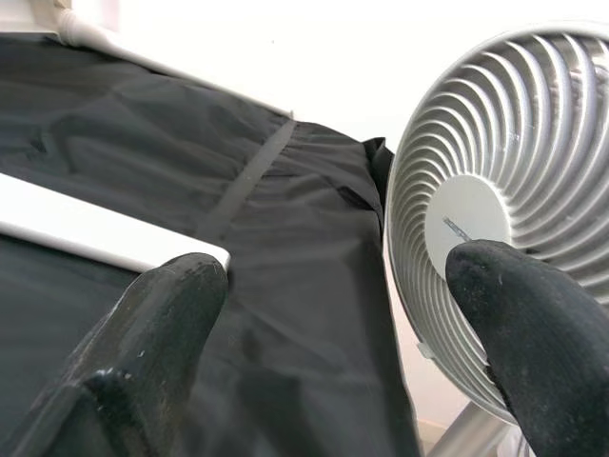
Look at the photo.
> How far away from the viewer does pixel (405,251) sit?
0.309 meters
> Of pixel (276,240) and pixel (549,396), which one is farther from the camera?
pixel (276,240)
> Who is nearer to the camera, pixel (187,76) or pixel (40,238)?
pixel (40,238)
> Camera-wise, pixel (37,164) or pixel (567,177), which is closer?
pixel (567,177)
> Pixel (276,240) and pixel (187,76): distance?
0.456 meters
